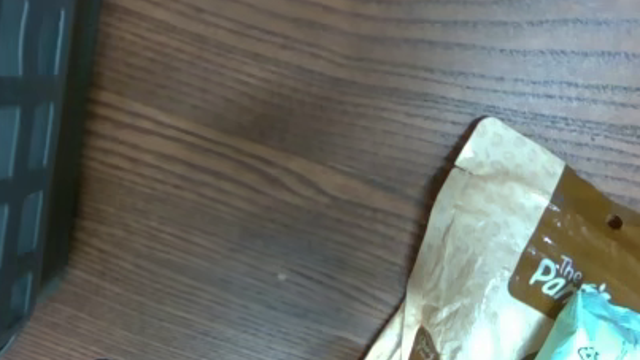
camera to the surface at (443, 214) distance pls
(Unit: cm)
22.3 cm
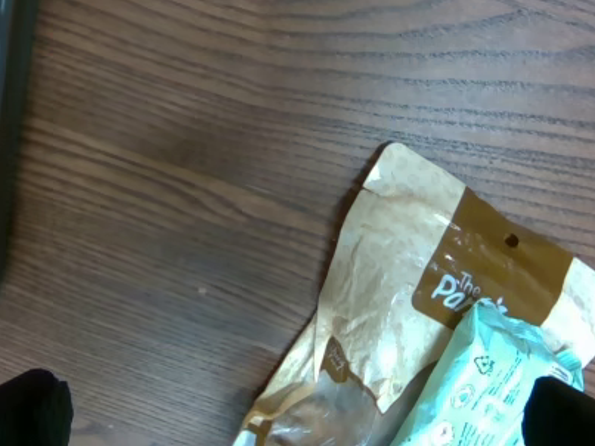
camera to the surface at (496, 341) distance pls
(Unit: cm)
21.1 cm
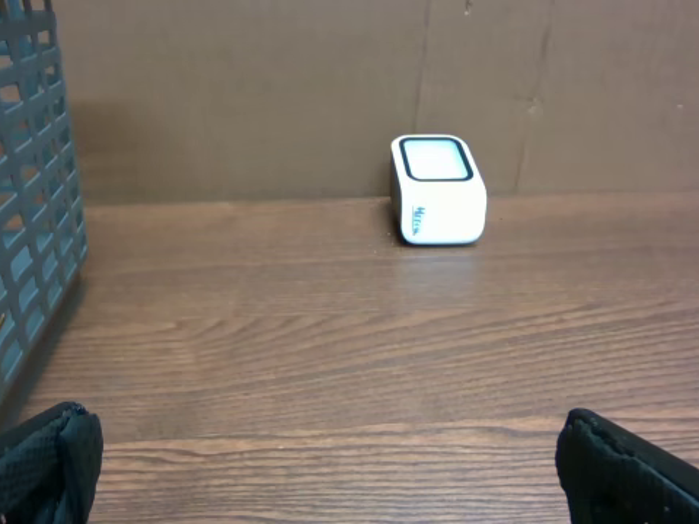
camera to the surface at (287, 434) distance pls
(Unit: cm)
29.7 cm
